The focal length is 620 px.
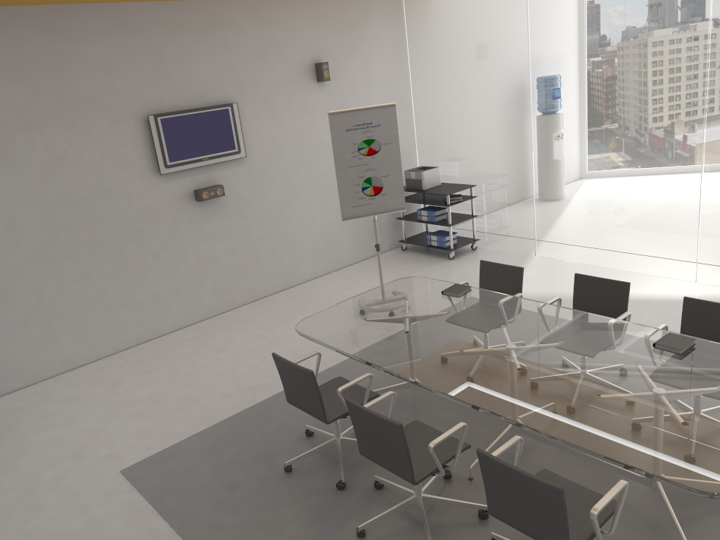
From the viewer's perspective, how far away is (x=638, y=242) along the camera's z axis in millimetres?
6613

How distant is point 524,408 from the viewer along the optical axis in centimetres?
314

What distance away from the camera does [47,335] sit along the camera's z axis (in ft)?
19.2

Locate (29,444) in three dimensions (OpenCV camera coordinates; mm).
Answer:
(-2552, 1348, 4810)

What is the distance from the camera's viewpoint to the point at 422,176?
800 cm

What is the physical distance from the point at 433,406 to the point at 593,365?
4.79 feet

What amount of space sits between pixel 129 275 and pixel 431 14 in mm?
4815

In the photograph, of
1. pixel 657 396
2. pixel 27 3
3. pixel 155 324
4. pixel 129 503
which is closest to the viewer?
pixel 657 396

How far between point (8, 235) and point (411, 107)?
5198 millimetres

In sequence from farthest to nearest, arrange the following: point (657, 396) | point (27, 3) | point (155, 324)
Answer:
point (155, 324) > point (27, 3) > point (657, 396)

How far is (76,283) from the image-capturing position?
596 centimetres

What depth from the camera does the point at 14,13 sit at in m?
5.28

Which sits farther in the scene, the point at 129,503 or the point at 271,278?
the point at 271,278

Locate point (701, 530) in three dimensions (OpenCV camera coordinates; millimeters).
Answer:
(1746, 1333, 3190)

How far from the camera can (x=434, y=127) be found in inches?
327

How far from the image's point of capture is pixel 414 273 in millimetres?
7600

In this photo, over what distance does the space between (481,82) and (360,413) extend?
5.44 m

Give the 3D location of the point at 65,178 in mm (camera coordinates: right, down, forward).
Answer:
(-2719, -846, 5747)

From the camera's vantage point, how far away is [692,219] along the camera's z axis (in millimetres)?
6127

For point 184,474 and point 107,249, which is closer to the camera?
point 184,474

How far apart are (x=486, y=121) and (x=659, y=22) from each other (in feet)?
7.40

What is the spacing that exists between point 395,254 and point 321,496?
4.96m

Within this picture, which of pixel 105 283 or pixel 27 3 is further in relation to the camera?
pixel 105 283
